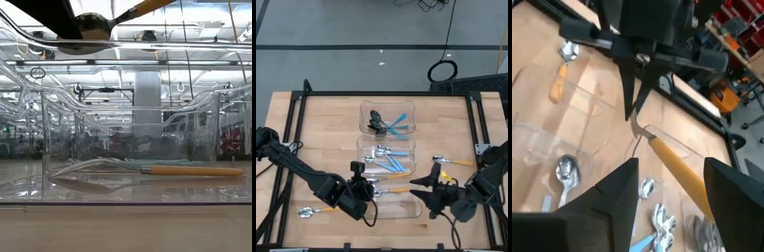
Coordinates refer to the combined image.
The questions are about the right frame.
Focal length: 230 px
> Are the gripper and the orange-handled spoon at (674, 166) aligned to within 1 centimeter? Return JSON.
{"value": false}
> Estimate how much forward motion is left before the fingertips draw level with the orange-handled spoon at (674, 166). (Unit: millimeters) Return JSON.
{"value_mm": 50}
